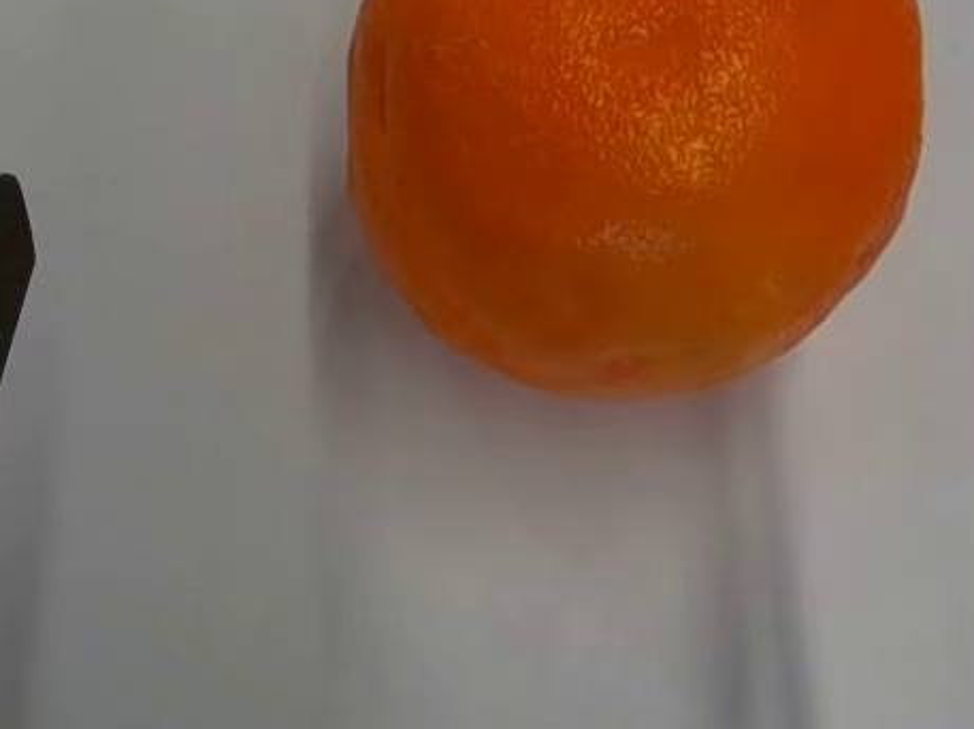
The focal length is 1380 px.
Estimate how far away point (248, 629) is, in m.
0.198
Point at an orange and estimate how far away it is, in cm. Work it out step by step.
Position in the image: (638, 114)
Edges: (348, 105), (921, 105)
Apparent size = 921 - 348 = 573 px
Physical size: about 7.1 cm
Depth = focal length * physical size / apparent size = 1380 * 7.1 / 573 = 17.1 cm
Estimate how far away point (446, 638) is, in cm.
19.8
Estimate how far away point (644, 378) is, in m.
0.179
